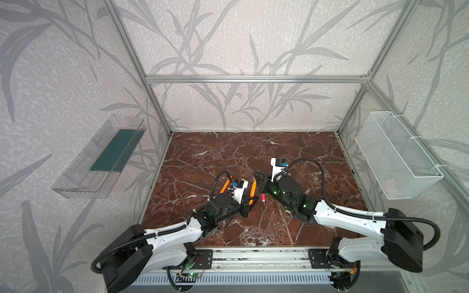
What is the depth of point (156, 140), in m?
1.130
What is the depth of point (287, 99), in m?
1.095
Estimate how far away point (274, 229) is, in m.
0.836
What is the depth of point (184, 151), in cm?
113.5
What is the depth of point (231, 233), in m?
0.827
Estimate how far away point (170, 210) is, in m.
0.890
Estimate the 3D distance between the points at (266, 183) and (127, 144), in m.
0.538
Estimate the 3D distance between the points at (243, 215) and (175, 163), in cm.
57.9
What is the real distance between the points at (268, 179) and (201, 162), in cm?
54.5
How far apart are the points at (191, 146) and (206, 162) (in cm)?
17.0
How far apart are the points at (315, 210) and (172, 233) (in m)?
0.430
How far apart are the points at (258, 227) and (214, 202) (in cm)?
34.0
